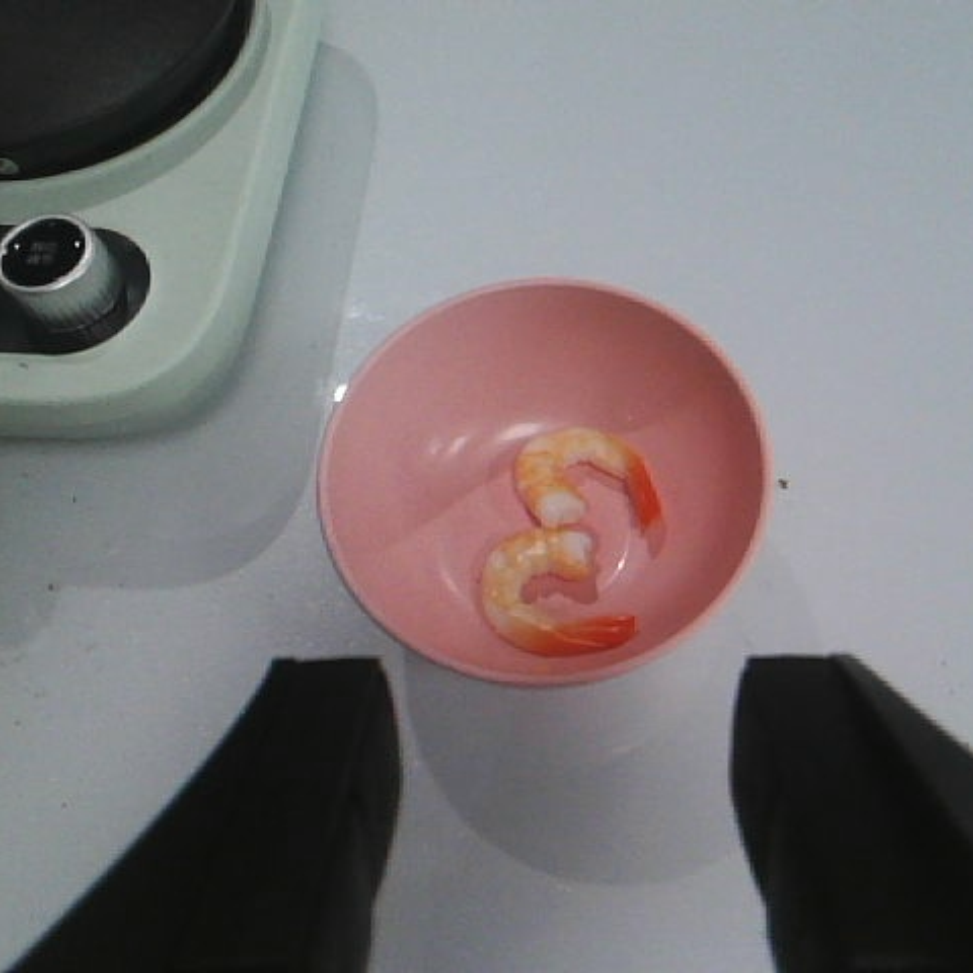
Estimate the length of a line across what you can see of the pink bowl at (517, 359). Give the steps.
Actual span ≈ 13.2 cm
Opposite edges: (391, 632), (694, 329)
Apparent span = √((694 - 391)² + (632 - 329)²) = 429 px
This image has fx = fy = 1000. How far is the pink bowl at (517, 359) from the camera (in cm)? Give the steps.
Distance from the camera = focal length · actual span / apparent span = 1000 · 13.2 / 429 = 30.8 cm
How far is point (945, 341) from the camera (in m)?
0.380
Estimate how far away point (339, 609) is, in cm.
34.2
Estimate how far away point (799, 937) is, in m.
0.089
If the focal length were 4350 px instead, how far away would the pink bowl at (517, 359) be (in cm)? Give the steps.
Distance from the camera = focal length · actual span / apparent span = 4350 · 13.2 / 429 = 133.8 cm
